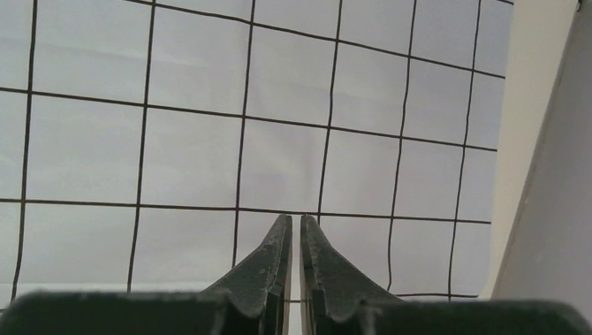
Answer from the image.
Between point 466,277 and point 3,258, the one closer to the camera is point 3,258.
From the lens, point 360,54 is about 37.0 centimeters away.
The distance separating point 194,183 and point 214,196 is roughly 2.0 centimeters.
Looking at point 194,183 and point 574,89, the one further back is point 574,89.
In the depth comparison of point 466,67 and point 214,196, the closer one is point 214,196.
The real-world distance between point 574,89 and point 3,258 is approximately 62.8 centimeters.
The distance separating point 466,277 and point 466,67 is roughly 23.2 centimeters.
